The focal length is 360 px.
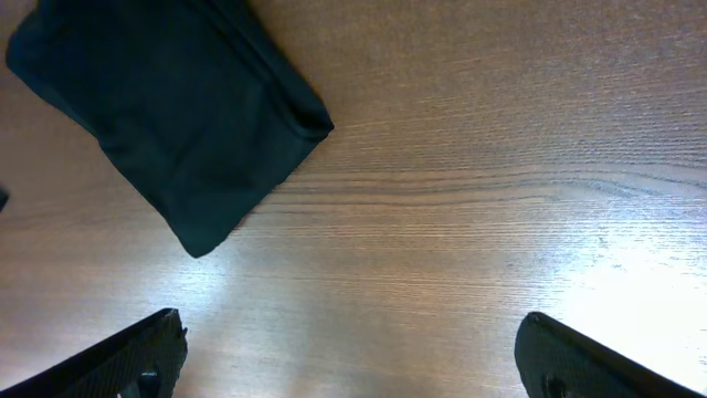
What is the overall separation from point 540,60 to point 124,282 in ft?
1.59

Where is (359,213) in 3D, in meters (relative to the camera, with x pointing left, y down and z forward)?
(-0.008, 0.014, 0.309)

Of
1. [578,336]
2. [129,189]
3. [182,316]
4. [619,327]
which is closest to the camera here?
[578,336]

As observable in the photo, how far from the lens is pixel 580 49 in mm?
226

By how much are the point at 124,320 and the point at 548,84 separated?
1.732ft

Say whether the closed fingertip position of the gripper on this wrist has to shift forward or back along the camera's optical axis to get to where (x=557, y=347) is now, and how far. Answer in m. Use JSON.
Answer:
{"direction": "back", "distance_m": 0.017}

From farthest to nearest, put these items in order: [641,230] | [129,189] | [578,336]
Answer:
[129,189]
[641,230]
[578,336]

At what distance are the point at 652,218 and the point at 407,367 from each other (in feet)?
0.78

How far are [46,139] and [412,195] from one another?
404 millimetres

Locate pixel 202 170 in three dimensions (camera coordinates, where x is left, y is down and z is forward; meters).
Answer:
(0.139, -0.025, 0.337)

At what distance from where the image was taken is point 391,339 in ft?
1.12

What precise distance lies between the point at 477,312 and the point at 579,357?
0.829 feet

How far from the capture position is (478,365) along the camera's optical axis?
0.32 metres

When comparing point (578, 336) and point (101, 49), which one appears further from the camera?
point (101, 49)

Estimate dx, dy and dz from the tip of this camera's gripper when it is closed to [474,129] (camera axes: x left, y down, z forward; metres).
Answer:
(-0.091, -0.084, 0.166)

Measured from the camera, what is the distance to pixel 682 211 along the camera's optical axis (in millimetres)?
238

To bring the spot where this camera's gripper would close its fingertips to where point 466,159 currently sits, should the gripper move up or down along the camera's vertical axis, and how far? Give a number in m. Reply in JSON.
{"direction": "up", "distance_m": 0.063}

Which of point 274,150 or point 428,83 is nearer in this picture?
point 428,83

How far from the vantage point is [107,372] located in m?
0.07

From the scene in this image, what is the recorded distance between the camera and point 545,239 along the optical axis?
270 millimetres

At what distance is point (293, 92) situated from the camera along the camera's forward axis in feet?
0.94

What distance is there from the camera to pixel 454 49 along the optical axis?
247mm

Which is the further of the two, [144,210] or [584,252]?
[144,210]

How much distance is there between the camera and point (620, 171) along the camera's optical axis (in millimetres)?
241

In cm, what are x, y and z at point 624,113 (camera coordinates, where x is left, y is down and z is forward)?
(-17.8, -5.5, 23.0)

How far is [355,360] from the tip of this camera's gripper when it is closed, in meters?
0.30

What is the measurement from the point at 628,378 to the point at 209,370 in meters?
0.47
